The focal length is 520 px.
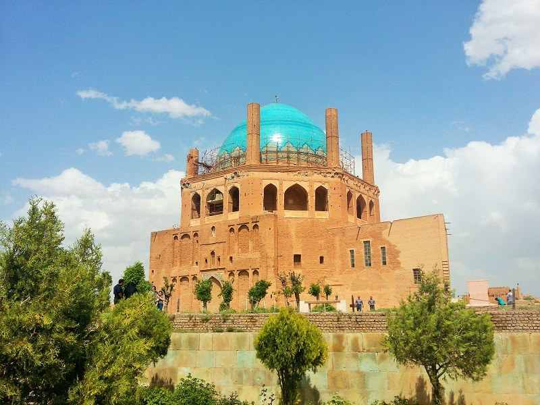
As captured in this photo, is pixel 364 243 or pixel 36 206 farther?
pixel 364 243

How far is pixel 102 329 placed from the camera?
10.2m

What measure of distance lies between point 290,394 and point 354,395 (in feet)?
8.34

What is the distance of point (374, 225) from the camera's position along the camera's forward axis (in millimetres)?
30438

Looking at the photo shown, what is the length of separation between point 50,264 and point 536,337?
1299 centimetres

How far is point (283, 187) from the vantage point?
1341 inches

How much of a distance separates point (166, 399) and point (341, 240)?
1827cm

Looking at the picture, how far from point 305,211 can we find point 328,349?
58.7 feet

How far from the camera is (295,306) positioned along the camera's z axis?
2980 centimetres

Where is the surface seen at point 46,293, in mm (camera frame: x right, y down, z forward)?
(-3867, 1574, 9070)

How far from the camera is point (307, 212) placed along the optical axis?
1324 inches

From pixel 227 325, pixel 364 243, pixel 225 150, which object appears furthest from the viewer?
pixel 225 150

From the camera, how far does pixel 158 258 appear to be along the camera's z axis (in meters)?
36.6

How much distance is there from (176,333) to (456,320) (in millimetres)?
10112

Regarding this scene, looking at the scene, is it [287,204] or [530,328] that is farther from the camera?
[287,204]

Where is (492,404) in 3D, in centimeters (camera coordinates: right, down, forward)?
(628, 571, 1477)

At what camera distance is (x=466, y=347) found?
13.0 meters

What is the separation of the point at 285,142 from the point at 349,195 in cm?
577

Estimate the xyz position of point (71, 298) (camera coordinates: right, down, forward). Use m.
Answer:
(-3.48, 1.69, 9.20)

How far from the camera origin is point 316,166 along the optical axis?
35.1m

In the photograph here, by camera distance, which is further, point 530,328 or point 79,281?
point 530,328

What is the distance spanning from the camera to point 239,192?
33938 millimetres

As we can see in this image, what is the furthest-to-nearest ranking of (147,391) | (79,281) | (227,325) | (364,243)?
(364,243)
(227,325)
(147,391)
(79,281)
